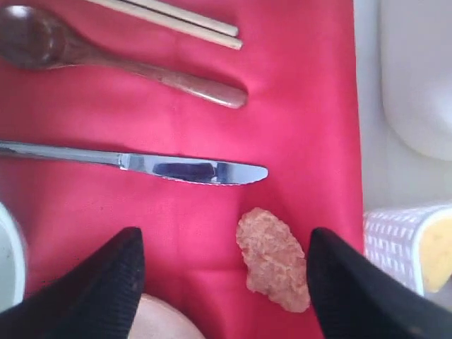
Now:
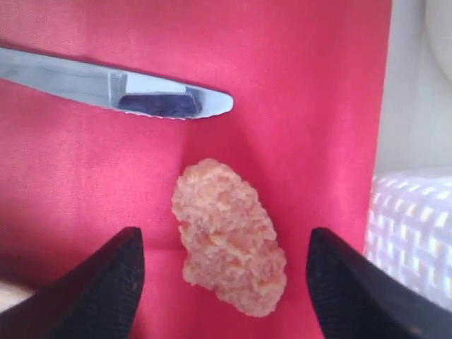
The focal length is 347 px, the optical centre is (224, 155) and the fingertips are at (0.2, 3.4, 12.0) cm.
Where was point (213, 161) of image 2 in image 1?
[260, 209]
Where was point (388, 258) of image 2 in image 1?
[377, 262]
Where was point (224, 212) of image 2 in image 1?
[270, 240]
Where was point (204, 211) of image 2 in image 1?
[257, 240]
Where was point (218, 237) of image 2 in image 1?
[268, 256]
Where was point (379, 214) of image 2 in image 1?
[369, 235]
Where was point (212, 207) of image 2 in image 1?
[262, 237]
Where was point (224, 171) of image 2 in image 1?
[267, 215]
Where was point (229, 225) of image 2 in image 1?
[274, 248]
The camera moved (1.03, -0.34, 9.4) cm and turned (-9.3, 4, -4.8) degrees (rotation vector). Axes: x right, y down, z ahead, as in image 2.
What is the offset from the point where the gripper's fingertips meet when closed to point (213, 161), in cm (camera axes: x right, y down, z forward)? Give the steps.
Same point in image 1: (260, 209)
Lens distortion: small
With the camera's turn undone = (260, 209) rotated by (9.3, -4, 4.8) degrees = (233, 154)
Parallax in x = 233 - 213 = 20 px
Pixels from centre = 233 - 224 = 9 px
Depth = (focal length · move right - pixels from centre · move ahead) / parallax = (347 · 1.03 - 9 · 9.4) / 20 = (357.41 - 84.6) / 20 = 272.81 / 20 = 13.6 cm
Right of the camera = (x - centre x) · depth / focal length = (213 - 224) · 13.6 / 347 = -0.4 cm
Down from the camera = (y - centre y) · depth / focal length = (161 - 155) · 13.6 / 347 = 0.2 cm
From the fingertips = (right, down, depth) - fingertips = (-0.4, 0.2, 13.6) - (0.2, 3.4, 12.0) = (-0.6, -3.2, 1.6) cm
Between the fingers? no
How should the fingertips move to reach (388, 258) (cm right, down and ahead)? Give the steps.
Same point in image 1: (377, 262)
Lens distortion: small
With the camera's turn undone = (377, 262) rotated by (9.3, -4, 4.8) degrees = (337, 211)
Parallax in x = 337 - 388 = -51 px
Pixels from centre = 337 - 224 = 113 px
Depth = (focal length · move right - pixels from centre · move ahead) / parallax = (347 · 1.03 - 113 · 9.4) / (-51) = (357.41 - 1062.2) / (-51) = -704.79 / (-51) = 13.8 cm
Right of the camera = (x - centre x) · depth / focal length = (388 - 224) · 13.8 / 347 = 6.5 cm
Down from the camera = (y - centre y) · depth / focal length = (258 - 155) · 13.8 / 347 = 4.1 cm
From the fingertips = (right, down, depth) - fingertips = (6.5, 4.1, 13.8) - (0.2, 3.4, 12.0) = (6.3, 0.7, 1.8) cm
Between the fingers? no
